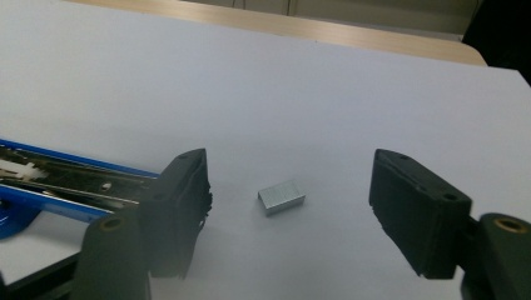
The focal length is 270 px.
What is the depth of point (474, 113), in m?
0.218
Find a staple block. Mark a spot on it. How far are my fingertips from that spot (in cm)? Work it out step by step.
Where the fingertips would meet: at (286, 165), depth ≈ 11.2 cm
Staple block: at (282, 195), depth ≈ 15.2 cm
Forward = object depth - fingertip depth = 15.2 - 11.2 = 4.0 cm
Right of the fingertips ≈ 0.1 cm
Down from the fingertips ≈ 1.9 cm
Straight-line distance = √(forward² + right² + down²) = √(4.0² + 0.1² + 1.9²) = 4.4 cm
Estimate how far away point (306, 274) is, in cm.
13.1
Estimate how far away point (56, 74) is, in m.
0.224
